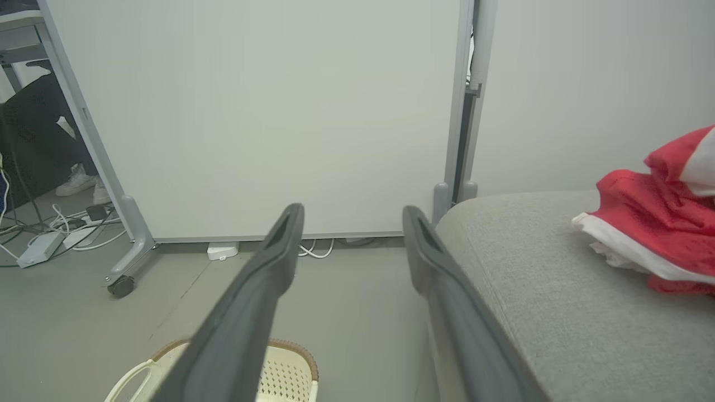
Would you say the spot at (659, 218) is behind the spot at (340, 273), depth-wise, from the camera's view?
no

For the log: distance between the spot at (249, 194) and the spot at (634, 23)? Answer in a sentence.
It comes to 41.0 inches.

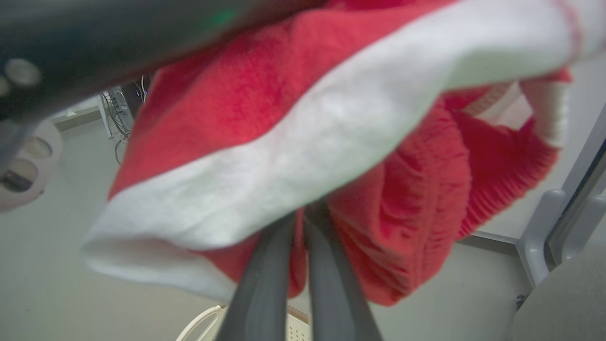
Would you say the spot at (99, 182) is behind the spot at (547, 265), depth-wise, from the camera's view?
yes

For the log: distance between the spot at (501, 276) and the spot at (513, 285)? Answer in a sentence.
It comes to 1.3 inches.

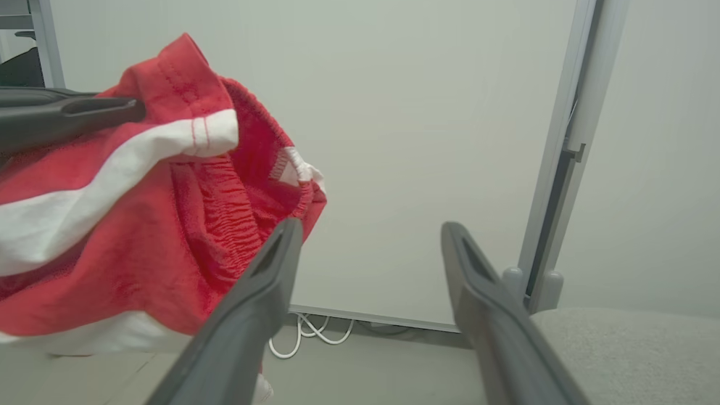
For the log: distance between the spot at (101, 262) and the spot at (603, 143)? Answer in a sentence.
It comes to 28.2 inches.

